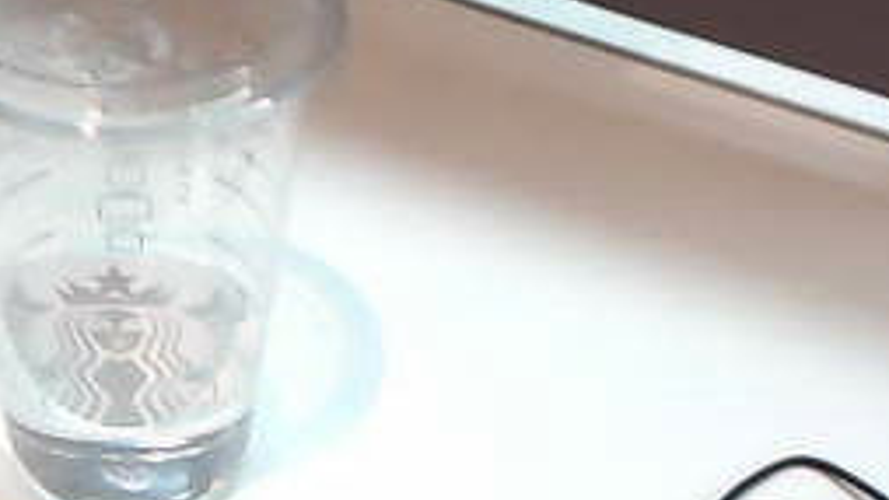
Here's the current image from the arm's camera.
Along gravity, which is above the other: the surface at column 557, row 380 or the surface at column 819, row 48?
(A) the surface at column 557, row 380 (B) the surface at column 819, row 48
B
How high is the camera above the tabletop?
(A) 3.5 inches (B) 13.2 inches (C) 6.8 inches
B
